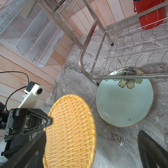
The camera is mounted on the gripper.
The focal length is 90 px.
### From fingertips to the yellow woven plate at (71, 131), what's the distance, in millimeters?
141 mm

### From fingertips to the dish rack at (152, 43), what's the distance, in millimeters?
393 mm

